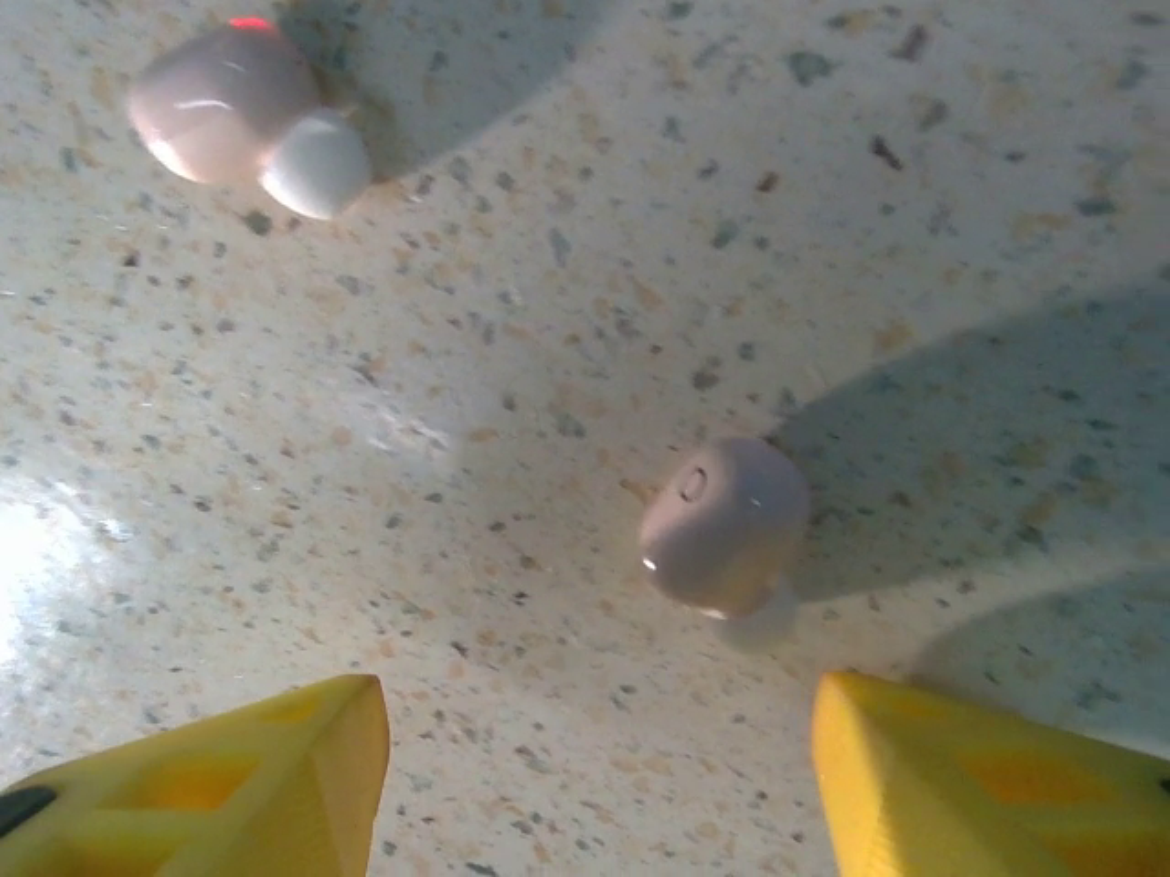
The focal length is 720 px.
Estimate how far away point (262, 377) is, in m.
0.103
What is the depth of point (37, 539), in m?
0.126
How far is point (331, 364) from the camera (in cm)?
9.9
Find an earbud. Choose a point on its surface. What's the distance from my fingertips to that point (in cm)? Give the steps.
Where the fingertips would meet: at (598, 711), depth ≈ 9.3 cm
Earbud: at (225, 108), depth ≈ 7.8 cm
Forward = object depth - fingertip depth = 7.8 - 9.3 = -1.5 cm
Right of the fingertips ≈ -4.1 cm
Down from the fingertips ≈ -7.2 cm
Straight-line distance = √(forward² + right² + down²) = √((-1.5)² + (-4.1)² + (-7.2)²) = 8.4 cm
